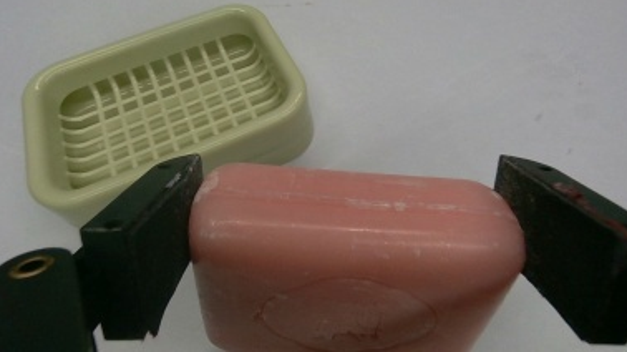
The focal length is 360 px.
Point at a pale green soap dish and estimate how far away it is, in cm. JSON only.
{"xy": [166, 107], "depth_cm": 18.1}
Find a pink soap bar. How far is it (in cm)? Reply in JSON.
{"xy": [350, 259], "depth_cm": 7.1}
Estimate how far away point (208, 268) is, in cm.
7.5
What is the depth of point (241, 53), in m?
0.20
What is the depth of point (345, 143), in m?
0.18
